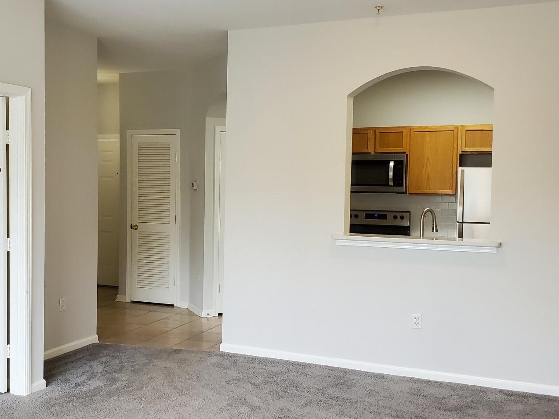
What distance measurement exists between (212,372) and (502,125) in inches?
104

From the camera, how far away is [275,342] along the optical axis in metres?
4.65

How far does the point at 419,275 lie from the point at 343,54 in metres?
1.70

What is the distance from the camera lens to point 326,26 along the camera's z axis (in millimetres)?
4424

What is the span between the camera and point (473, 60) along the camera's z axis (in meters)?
4.13

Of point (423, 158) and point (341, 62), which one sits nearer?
point (341, 62)

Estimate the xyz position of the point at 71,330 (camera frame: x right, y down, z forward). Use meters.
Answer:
(-1.70, 0.99, 4.67)

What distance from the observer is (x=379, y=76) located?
4.35 metres

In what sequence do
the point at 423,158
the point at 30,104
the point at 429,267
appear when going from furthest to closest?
1. the point at 423,158
2. the point at 429,267
3. the point at 30,104

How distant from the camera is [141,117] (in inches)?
256

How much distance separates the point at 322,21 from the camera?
4.40 metres

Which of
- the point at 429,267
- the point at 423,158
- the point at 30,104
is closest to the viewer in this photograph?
the point at 30,104

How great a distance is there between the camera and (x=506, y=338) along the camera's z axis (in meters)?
4.11

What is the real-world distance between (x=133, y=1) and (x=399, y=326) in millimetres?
2933

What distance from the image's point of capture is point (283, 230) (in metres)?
4.60

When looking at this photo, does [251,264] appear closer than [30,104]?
No

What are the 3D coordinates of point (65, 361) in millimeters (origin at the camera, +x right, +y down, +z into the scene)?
(-1625, 1160, 4352)

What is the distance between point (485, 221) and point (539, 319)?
204 cm

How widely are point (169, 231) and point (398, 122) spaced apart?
277 centimetres

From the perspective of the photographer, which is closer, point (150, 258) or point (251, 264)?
point (251, 264)

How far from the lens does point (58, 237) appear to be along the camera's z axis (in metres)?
4.49

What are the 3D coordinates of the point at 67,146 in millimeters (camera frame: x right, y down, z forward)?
(-1689, -500, 4562)

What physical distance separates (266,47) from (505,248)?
7.44 ft
